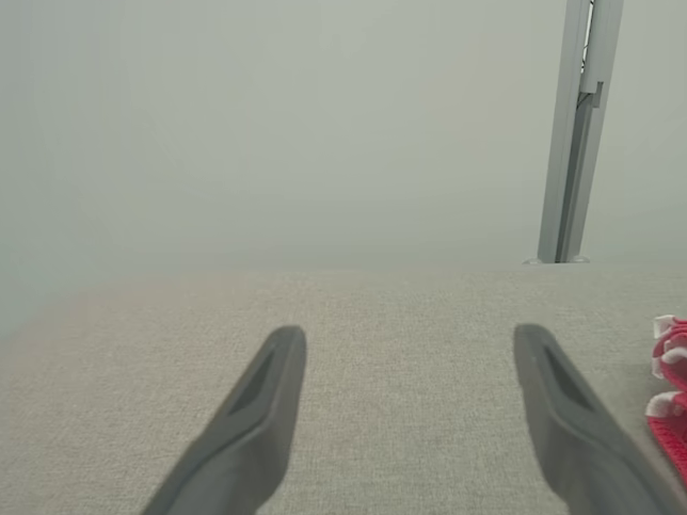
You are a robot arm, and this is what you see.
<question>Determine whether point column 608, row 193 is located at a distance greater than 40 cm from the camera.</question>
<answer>yes</answer>
